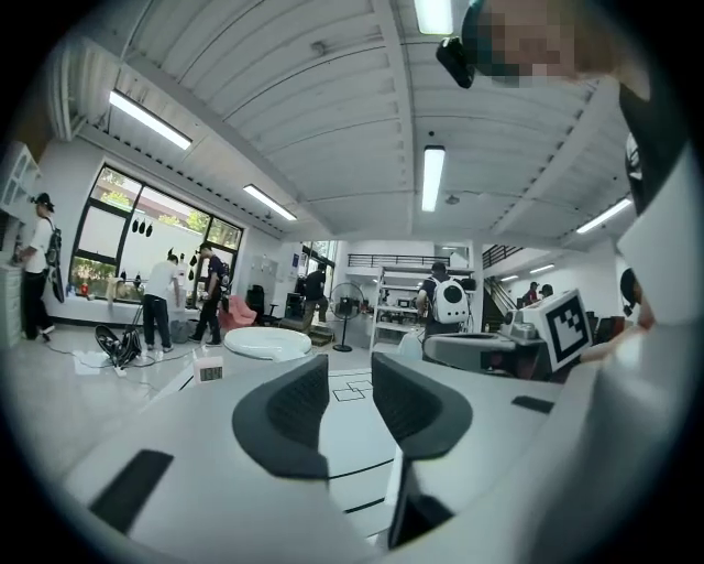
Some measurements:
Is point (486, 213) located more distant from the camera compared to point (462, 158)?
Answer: yep
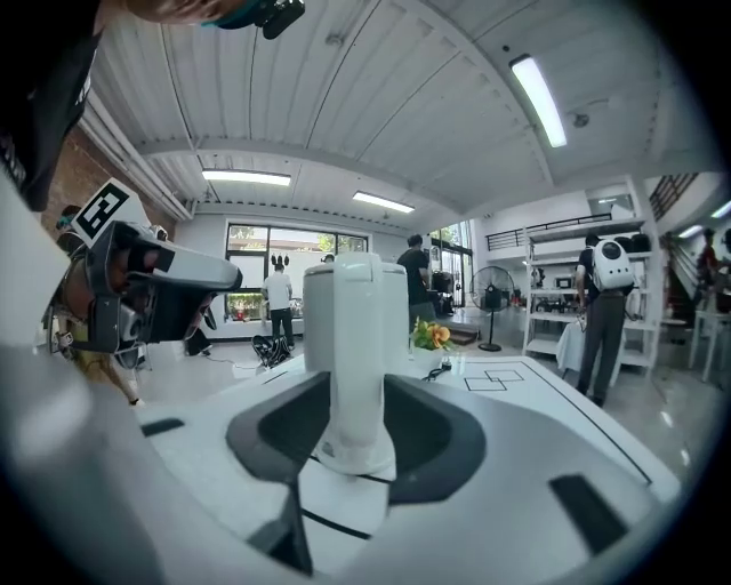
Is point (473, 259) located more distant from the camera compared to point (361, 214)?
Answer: yep
